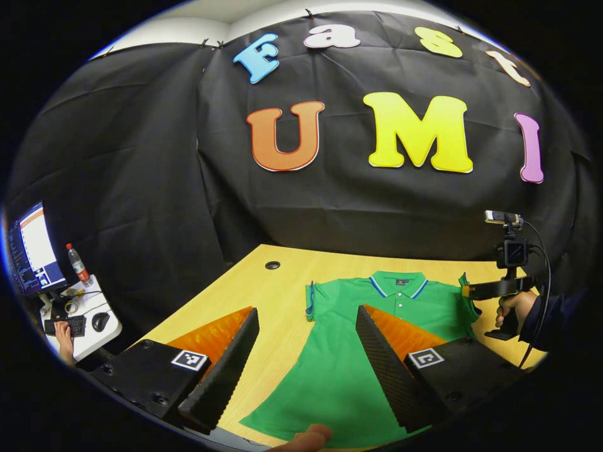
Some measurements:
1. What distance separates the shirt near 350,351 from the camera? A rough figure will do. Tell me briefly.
The camera is 0.30 m from the shirt near 350,351.
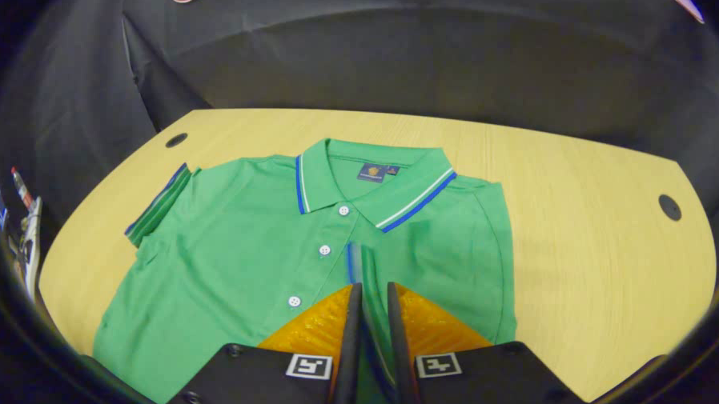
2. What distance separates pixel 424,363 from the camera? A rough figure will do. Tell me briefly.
The camera is 0.07 m from pixel 424,363.
